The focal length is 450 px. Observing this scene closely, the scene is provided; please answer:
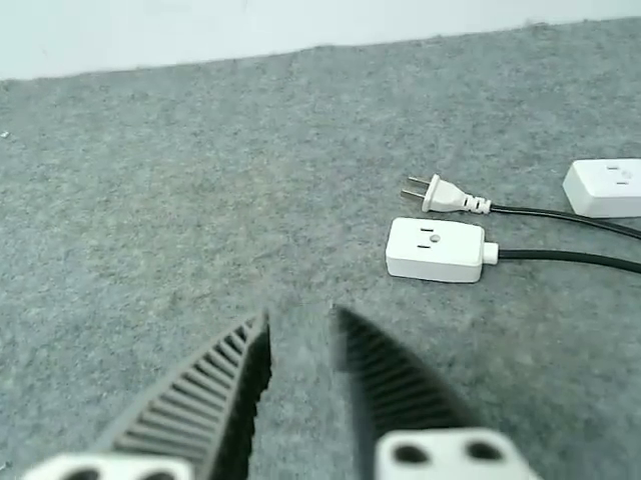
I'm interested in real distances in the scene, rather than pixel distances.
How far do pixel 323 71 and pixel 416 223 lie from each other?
8.63 inches

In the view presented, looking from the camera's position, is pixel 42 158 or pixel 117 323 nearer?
pixel 117 323

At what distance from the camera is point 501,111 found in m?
0.337

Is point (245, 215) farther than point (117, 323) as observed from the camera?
Yes

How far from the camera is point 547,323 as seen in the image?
22.6 centimetres

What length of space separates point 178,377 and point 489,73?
36.1cm

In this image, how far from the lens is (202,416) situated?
0.086 metres

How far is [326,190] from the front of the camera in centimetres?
31.4

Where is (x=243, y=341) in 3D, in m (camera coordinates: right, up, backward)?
(-0.018, -0.024, -0.109)

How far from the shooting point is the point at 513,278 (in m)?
0.245

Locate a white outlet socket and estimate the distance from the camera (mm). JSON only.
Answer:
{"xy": [436, 249], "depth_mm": 244}

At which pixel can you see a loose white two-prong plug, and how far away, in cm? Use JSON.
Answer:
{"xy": [441, 193], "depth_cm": 28.2}

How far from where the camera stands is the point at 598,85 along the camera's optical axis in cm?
33.6

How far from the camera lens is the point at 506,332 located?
22.7 cm

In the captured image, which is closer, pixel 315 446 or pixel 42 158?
pixel 315 446

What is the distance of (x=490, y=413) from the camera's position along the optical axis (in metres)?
0.204

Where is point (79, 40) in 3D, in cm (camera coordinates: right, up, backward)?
(-24.6, 20.6, -46.7)

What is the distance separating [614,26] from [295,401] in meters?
0.402

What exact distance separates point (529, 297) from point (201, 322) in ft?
0.590
